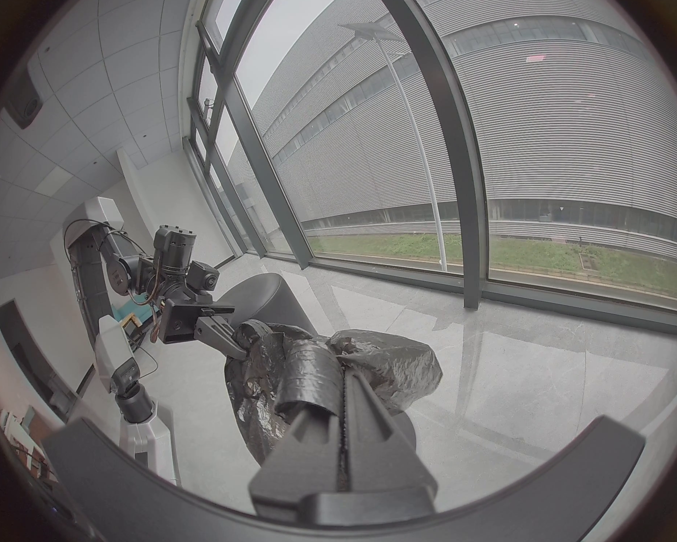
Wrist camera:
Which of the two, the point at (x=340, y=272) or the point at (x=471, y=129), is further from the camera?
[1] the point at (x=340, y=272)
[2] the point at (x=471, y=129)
[1] the point at (x=340, y=272)
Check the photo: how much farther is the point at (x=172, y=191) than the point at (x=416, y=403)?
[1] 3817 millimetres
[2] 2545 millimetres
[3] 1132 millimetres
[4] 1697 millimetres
[2] 2545 millimetres
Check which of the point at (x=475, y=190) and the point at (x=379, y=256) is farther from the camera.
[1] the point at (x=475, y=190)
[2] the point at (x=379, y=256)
[2] the point at (x=379, y=256)
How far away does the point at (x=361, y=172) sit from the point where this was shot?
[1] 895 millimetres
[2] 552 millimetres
[1] 895 millimetres
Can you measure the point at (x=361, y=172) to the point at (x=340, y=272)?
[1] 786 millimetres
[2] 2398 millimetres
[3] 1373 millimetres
[1] 786 millimetres
